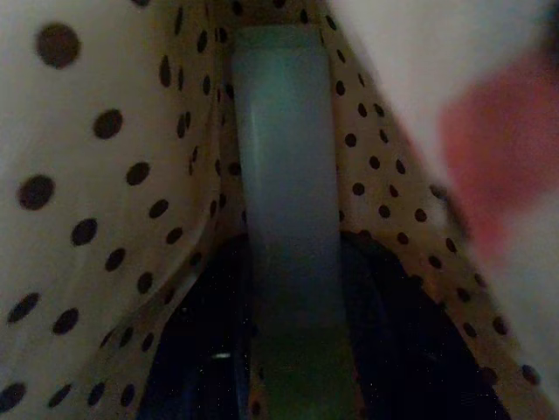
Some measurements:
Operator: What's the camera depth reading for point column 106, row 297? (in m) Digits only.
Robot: 0.068
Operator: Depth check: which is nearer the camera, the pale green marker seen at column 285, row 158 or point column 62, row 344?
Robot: point column 62, row 344
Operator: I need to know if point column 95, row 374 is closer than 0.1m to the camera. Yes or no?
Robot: yes
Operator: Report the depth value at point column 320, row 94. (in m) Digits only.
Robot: 0.087
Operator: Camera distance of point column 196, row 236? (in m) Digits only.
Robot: 0.080
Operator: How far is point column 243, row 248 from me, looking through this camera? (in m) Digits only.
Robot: 0.090
